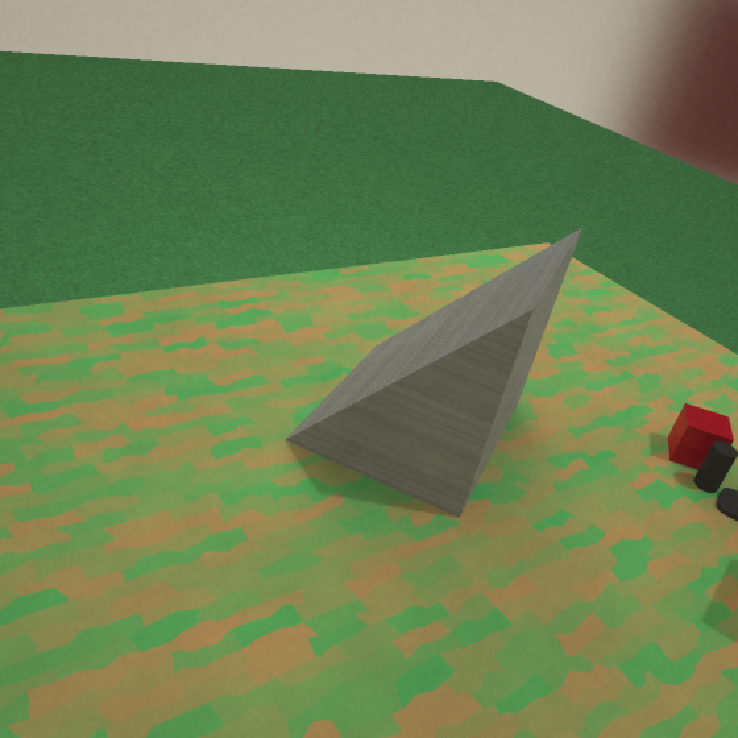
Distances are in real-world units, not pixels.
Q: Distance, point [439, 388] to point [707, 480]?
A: around 7.9 in
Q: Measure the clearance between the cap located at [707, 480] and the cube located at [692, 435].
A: around 0.3 in
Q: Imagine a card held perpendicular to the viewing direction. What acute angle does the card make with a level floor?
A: around 58 degrees
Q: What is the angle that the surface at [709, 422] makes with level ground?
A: around 0 degrees
